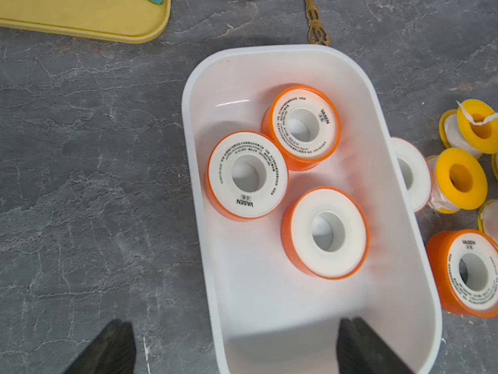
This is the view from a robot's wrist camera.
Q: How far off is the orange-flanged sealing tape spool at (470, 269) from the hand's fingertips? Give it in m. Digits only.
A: 0.32
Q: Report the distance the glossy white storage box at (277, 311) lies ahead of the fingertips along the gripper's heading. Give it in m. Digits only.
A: 0.12
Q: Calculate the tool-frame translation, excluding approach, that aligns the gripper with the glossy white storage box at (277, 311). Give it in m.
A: right 0.04 and down 0.15
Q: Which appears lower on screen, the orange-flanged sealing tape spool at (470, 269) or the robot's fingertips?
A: the robot's fingertips
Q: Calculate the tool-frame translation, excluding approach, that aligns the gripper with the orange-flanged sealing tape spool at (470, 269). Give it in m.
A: right 0.23 and down 0.15
